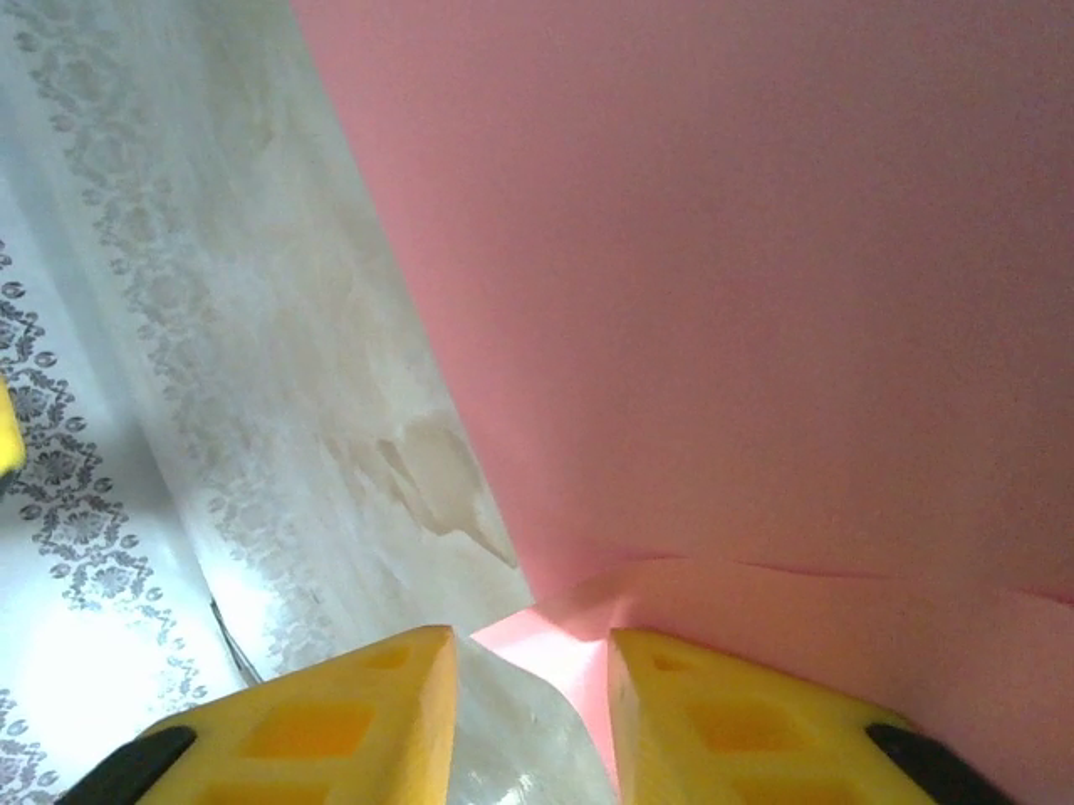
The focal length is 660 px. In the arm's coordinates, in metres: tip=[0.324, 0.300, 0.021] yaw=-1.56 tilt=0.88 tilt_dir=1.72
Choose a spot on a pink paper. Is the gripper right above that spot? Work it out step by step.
Pink paper: pixel (739, 302)
Going straight down, the gripper lands at: (550, 652)
Error right in the picture ~ 0.015 m
Error up in the picture ~ 0.055 m
Picture right, in the arm's axes = (cos(yaw), sin(yaw)) = (cos(-1.56), sin(-1.56)) = (0.011, -1.000)
Picture up, in the arm's axes = (-sin(yaw), cos(yaw)) = (1.000, 0.011)
Move = error right * picture right + error up * picture up = 0.015 * (0.011, -1.000) + 0.055 * (1.000, 0.011) = (0.055, -0.014) m
Goal = tip + move = (0.324, 0.300) + (0.055, -0.014) = (0.379, 0.286) m
Distance to move = sqrt(0.055**2 + (-0.014)**2) = 0.057 m
Lined up (within 0.02 m)? 0.057 >= 0.02, so no
